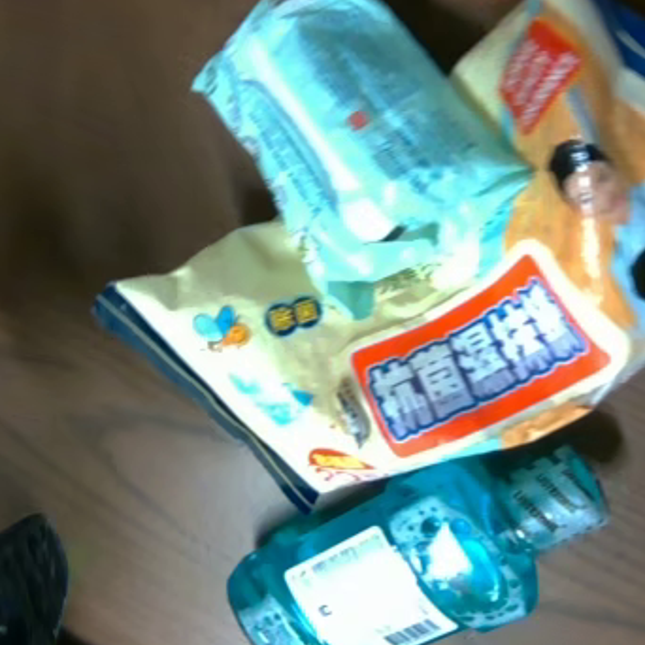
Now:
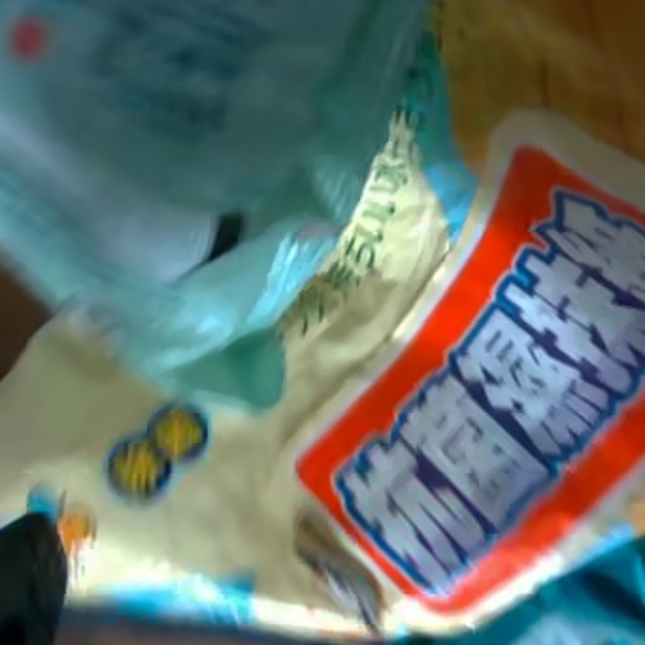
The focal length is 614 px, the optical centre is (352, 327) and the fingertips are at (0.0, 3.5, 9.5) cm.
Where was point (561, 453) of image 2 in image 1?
[483, 397]
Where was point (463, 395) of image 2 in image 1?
[448, 355]
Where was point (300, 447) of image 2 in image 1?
[358, 347]
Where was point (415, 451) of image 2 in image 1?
[414, 372]
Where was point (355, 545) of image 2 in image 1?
[366, 404]
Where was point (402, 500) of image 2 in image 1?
[398, 391]
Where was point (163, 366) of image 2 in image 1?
[325, 277]
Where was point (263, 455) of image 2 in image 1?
[339, 341]
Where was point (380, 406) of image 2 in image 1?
[405, 344]
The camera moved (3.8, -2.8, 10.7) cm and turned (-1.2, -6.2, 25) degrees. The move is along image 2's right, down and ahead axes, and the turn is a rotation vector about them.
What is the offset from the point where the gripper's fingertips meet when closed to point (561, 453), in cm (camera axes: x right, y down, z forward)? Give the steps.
Same point in image 1: (483, 397)
Lens distortion: small
Without the rotation = (483, 397) rotated by (1.2, 6.2, -25) degrees = (567, 308)
Parallax in y = 308 − 453 = -145 px
Pixels from centre = 308 − 327 = -19 px
Depth = (focal length × move down − pixels from centre × move ahead) ÷ parallax = (614 × (-2.8) − (-19) × 10.7) ÷ (-145) = (-1719.2 − (-203.3)) ÷ (-145) = -1515.9 ÷ (-145) = 10.5 cm
Right of the camera = (x − centre x) × depth ÷ focal length = (561 − 352) × 10.5 ÷ 614 = 3.6 cm
Down from the camera = (y − centre y) × depth ÷ focal length = (453 − 327) × 10.5 ÷ 614 = 2.2 cm
From the fingertips = (right, down, depth) − fingertips = (3.6, 2.2, 10.5) − (0.0, 3.5, 9.5) = (3.6, -1.3, 1.0) cm
Would the fingertips close on that exact spot? no
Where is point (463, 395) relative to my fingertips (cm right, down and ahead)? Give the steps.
Same point in image 1: (448, 355)
Lens distortion: small
Without the rotation = (448, 355) rotated by (1.2, 6.2, -25) degrees = (516, 284)
Parallax in y = 284 − 395 = -111 px
Pixels from centre = 284 − 327 = -43 px
Depth = (focal length × move down − pixels from centre × move ahead) ÷ parallax = (614 × (-2.8) − (-43) × 10.7) ÷ (-111) = (-1719.2 − (-460.1)) ÷ (-111) = -1259.1 ÷ (-111) = 11.3 cm
Right of the camera = (x − centre x) × depth ÷ focal length = (463 − 352) × 11.3 ÷ 614 = 2.0 cm
Down from the camera = (y − centre y) × depth ÷ focal length = (395 − 327) × 11.3 ÷ 614 = 1.3 cm
From the fingertips = (right, down, depth) − fingertips = (2.0, 1.3, 11.3) − (0.0, 3.5, 9.5) = (2.0, -2.2, 1.8) cm
Would the fingertips close on that exact spot? no
